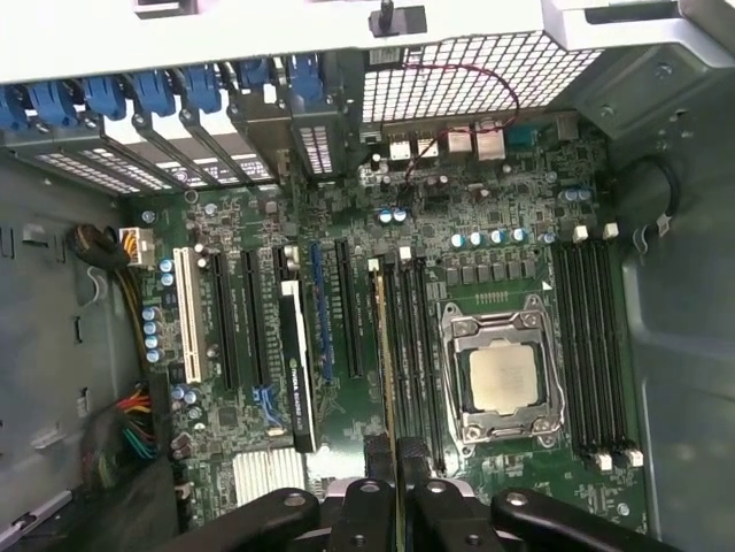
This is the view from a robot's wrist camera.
Which one is closer to the lens, the motherboard at (231, 229) or the spot at pixel (392, 524), in this image? -> spot at pixel (392, 524)
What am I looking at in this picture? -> It's a view from above into an open computer case, with a green circuit board full of slots and chips and a black gripper reaching in from the bottom.
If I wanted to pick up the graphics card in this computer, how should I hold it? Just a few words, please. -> By its edges, avoiding the contacts.
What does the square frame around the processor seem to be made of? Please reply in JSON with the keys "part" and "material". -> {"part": "processor frame", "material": "metal"}
